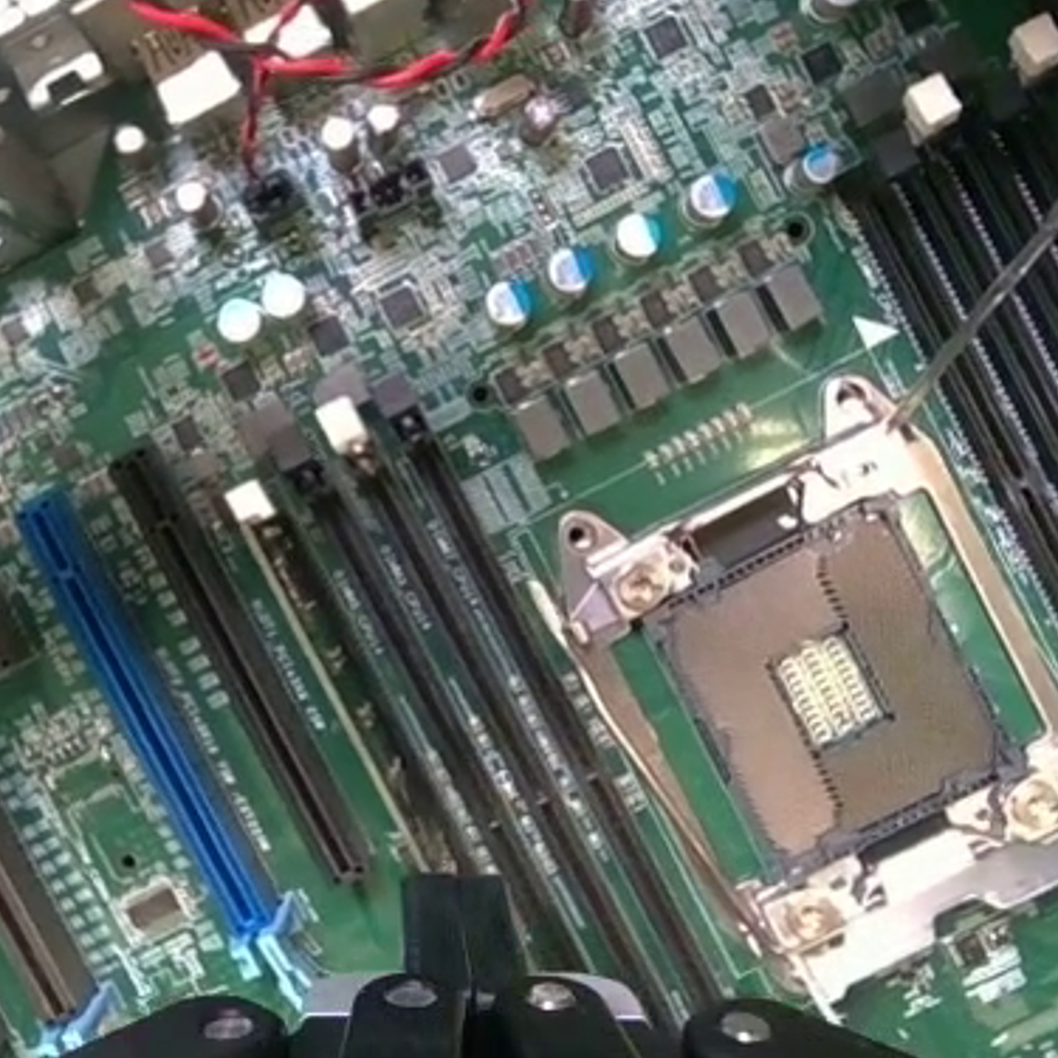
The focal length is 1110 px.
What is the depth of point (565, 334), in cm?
21.2
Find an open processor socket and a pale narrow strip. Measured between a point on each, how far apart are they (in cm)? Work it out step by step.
Open processor socket: at (828, 703), depth ≈ 21.2 cm
Pale narrow strip: at (311, 661), depth ≈ 21.2 cm
Offset in the image plane ≈ 9.9 cm
Depth offset = 21.2 - 21.2 = 0.0 cm
Straight-line distance = √(offset in the image plane² + depth offset²) = √(9.9² + 0.0²) = 9.9 cm
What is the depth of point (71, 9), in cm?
17.8
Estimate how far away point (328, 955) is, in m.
0.218
